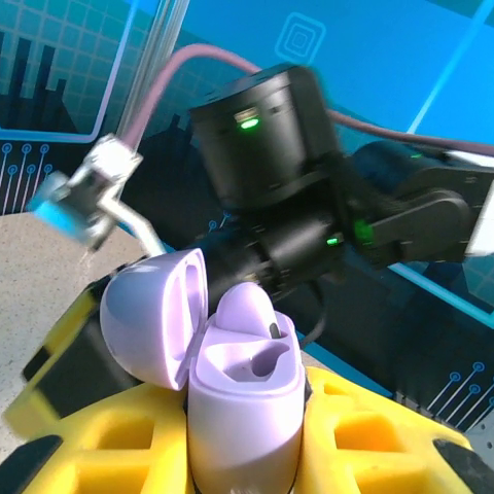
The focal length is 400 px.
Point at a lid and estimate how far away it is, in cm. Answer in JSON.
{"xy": [153, 304], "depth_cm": 6.8}
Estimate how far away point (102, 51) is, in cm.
70.8
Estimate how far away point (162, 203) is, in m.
0.89
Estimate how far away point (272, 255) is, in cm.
22.3
